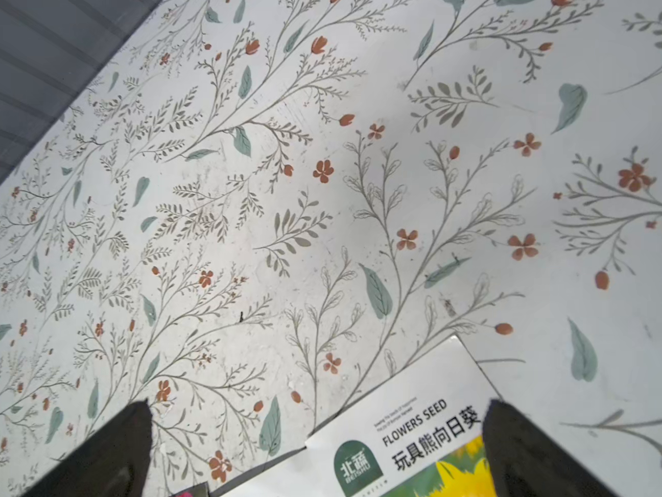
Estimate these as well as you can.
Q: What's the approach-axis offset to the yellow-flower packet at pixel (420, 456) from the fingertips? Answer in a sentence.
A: The yellow-flower packet at pixel (420, 456) lies ahead of the gripper tips, along the gripper axis, by 53 mm.
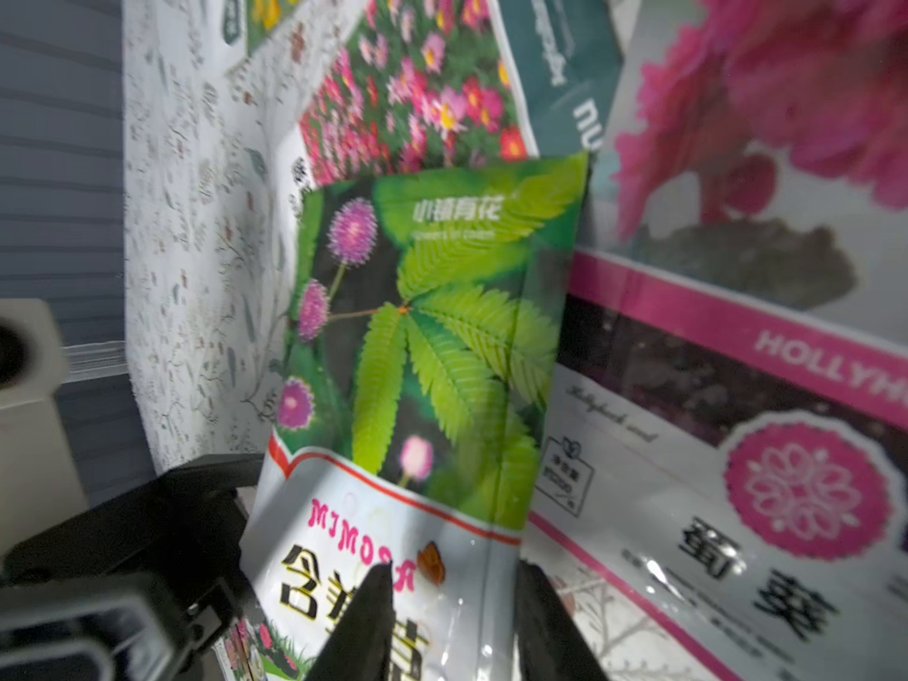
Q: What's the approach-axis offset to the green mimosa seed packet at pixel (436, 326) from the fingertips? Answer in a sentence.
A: The green mimosa seed packet at pixel (436, 326) lies ahead of the gripper tips, along the gripper axis, by 33 mm.
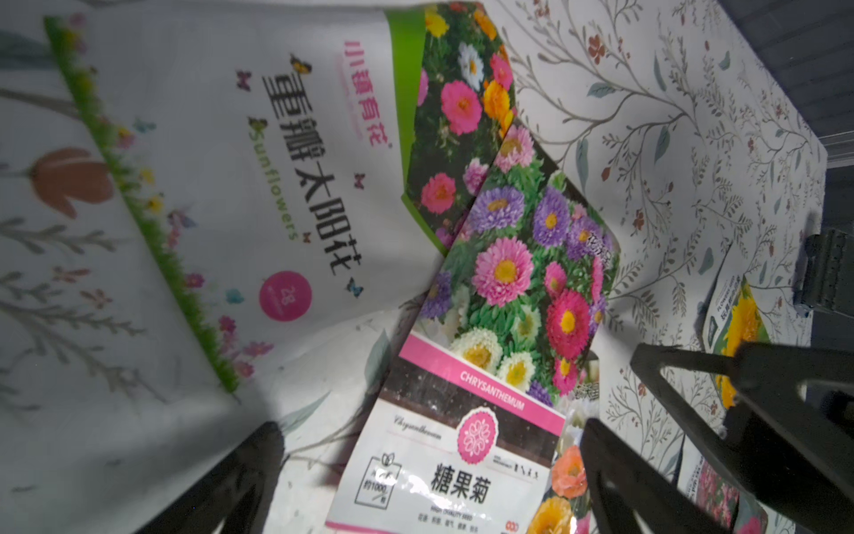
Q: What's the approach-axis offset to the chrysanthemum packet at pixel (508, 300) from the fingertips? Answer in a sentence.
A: The chrysanthemum packet at pixel (508, 300) lies ahead of the gripper tips, along the gripper axis, by 62 mm.
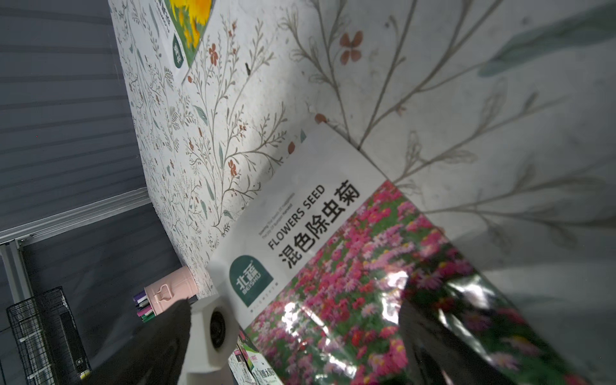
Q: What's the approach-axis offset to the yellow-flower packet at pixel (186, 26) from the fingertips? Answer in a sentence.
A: The yellow-flower packet at pixel (186, 26) lies ahead of the gripper tips, along the gripper axis, by 165 mm.
